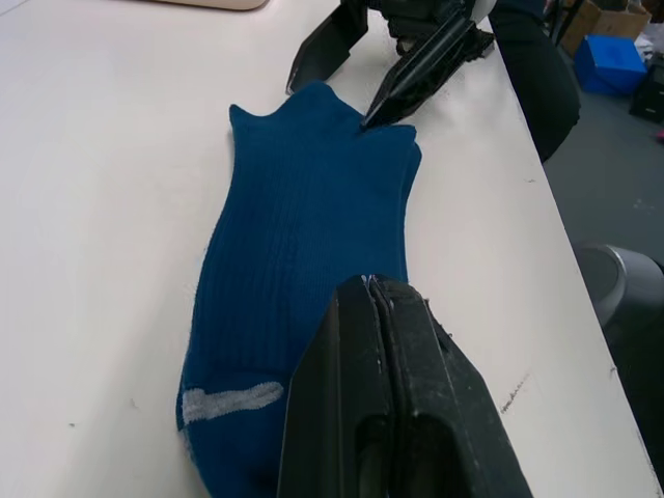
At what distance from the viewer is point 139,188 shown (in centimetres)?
19.7

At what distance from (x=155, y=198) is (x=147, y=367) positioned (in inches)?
3.42

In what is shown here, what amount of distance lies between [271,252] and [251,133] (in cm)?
8.7

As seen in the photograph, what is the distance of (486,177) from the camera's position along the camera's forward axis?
0.223 m

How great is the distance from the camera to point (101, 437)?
4.88 inches

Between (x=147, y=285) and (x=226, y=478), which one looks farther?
(x=147, y=285)

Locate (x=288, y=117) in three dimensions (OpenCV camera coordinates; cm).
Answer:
(-2.3, -6.9, 22.0)

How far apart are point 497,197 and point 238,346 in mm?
157

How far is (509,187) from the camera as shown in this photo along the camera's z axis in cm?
22.0

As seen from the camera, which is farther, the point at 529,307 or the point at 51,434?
the point at 529,307

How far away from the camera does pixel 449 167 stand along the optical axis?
0.740 feet

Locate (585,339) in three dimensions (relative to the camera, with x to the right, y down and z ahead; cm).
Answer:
(10.0, 3.6, 16.0)

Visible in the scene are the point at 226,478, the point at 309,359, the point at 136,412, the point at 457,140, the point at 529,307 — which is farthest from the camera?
the point at 457,140

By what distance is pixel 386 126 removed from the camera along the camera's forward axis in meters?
0.221

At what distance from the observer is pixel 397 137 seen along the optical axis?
206 millimetres

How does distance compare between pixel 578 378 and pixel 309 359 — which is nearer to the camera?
pixel 309 359

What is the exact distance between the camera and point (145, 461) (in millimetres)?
119

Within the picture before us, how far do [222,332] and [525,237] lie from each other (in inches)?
5.83

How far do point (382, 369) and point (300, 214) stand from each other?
0.358 feet

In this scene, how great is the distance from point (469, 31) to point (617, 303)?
230mm

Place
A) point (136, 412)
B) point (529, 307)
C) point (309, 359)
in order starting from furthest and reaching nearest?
point (529, 307)
point (136, 412)
point (309, 359)

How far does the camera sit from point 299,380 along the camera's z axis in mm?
67

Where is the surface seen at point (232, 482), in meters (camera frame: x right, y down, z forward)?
(-0.024, 0.057, 0.099)
